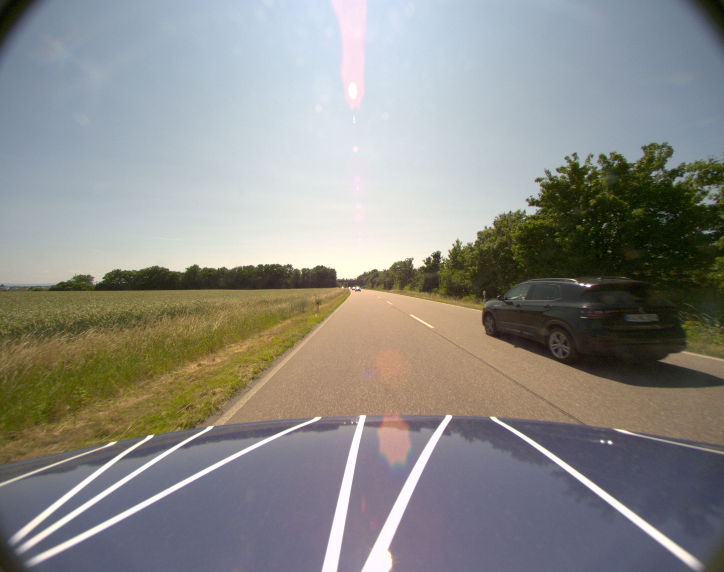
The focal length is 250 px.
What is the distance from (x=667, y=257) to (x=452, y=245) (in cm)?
2183

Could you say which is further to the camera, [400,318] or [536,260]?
[536,260]

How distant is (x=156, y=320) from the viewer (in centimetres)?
962

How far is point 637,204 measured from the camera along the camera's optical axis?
34.2 feet

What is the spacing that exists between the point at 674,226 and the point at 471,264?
45.2 ft

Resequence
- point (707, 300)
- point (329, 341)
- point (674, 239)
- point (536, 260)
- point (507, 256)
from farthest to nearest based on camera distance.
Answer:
point (507, 256)
point (536, 260)
point (674, 239)
point (329, 341)
point (707, 300)

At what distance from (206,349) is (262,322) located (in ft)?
13.7

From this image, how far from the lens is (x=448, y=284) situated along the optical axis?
29.6 m

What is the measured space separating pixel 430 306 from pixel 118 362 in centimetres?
1698

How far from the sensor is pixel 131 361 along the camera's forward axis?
5804 millimetres

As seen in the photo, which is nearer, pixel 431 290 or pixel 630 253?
pixel 630 253

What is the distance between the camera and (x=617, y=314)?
13.5 ft

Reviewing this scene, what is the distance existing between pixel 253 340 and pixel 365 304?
13.6m

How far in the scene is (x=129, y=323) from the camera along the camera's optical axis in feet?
27.5

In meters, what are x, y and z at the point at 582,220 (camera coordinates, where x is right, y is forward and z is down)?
(9.33, 10.85, -2.90)

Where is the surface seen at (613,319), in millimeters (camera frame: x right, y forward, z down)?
(3944, 4006, 481)

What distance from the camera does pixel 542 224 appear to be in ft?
39.5

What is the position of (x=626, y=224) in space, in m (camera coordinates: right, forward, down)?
(11.45, 11.08, -2.82)

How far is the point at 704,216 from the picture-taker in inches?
370

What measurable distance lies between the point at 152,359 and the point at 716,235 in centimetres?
1943

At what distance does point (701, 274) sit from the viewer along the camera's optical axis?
36.5ft

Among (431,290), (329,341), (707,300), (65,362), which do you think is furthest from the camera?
(431,290)

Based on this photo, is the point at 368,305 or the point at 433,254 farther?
the point at 433,254
